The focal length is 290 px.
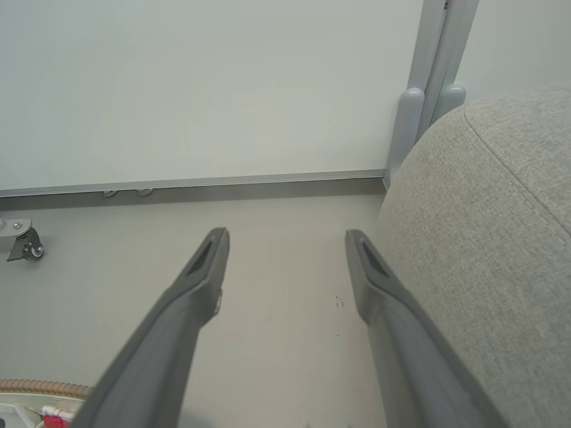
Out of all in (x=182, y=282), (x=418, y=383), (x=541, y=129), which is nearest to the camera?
(x=418, y=383)

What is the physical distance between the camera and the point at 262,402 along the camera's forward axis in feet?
1.21

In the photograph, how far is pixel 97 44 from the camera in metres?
0.42

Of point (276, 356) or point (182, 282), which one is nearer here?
point (182, 282)

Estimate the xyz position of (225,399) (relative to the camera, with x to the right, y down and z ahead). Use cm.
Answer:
(-7.7, 24.1, 37.4)

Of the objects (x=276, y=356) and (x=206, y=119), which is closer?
(x=276, y=356)

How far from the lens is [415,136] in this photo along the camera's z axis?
50.8 centimetres

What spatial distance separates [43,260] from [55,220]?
12.1 centimetres

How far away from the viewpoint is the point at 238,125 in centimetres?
51.0

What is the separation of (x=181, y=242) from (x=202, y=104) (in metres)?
0.27

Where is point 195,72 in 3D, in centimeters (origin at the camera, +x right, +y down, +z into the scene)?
(-13.9, -22.0, 44.7)

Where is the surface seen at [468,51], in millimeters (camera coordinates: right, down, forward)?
(272, -241, 431)

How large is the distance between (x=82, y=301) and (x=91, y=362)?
0.392 feet

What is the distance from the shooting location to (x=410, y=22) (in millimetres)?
403

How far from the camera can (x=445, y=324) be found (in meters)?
0.18

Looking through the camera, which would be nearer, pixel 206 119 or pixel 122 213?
pixel 206 119

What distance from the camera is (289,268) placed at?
0.51 meters

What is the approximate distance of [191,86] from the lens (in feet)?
1.51

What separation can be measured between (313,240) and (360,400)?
265mm

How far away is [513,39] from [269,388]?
1.960 ft

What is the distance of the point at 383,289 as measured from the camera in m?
0.08

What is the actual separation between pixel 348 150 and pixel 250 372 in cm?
40.0

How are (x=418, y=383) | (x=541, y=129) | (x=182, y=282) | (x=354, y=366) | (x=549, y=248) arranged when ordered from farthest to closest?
(x=354, y=366)
(x=541, y=129)
(x=549, y=248)
(x=182, y=282)
(x=418, y=383)
